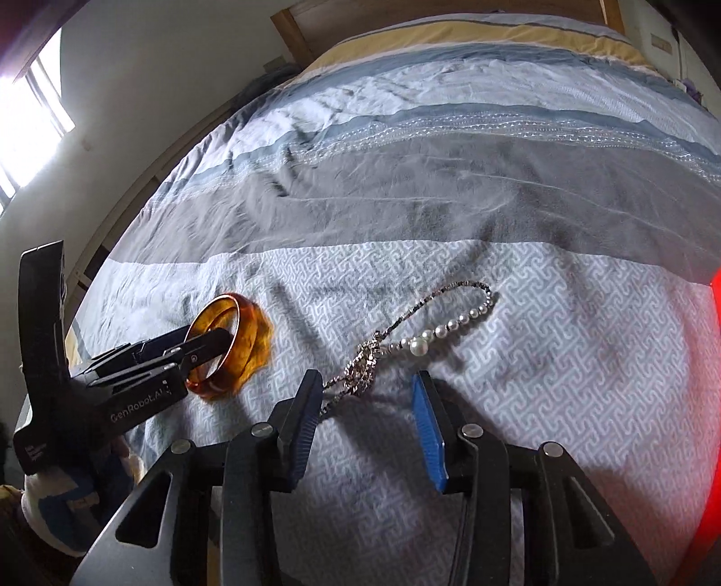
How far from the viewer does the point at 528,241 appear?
118mm

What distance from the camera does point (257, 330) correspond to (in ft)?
0.504

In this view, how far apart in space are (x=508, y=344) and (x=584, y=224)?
0.090m

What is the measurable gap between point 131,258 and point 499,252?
1.894 ft

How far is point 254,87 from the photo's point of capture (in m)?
1.160

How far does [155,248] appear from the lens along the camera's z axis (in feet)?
1.131

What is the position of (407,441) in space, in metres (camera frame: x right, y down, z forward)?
(0.016, 0.054, 0.102)

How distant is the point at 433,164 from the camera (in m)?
0.187

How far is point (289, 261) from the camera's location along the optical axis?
18.1 centimetres

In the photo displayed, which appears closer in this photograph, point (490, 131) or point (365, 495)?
point (365, 495)

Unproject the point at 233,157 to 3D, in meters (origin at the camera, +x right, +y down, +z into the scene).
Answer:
(-0.267, -0.300, 0.449)

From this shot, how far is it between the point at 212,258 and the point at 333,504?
0.762ft

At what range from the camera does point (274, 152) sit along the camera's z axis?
346 millimetres

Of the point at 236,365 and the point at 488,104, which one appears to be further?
the point at 488,104

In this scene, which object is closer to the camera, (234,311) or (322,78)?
(234,311)

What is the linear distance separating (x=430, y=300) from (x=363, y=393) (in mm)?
52

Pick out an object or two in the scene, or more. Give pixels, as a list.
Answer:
- bangle (245,333)

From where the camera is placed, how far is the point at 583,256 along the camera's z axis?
10.6 cm
